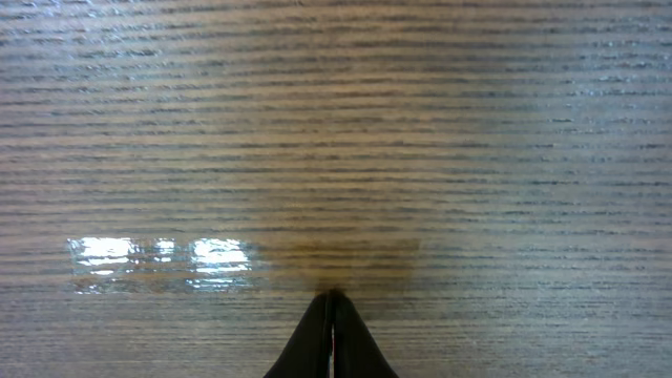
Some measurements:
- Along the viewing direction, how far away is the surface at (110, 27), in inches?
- 2.7 inches
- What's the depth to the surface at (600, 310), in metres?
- 0.099 metres
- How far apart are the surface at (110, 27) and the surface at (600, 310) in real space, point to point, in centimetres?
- 14.4 centimetres
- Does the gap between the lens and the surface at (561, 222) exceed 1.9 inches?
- yes
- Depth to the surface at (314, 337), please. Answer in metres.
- 0.068 metres
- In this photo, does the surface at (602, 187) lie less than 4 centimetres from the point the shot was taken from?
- no
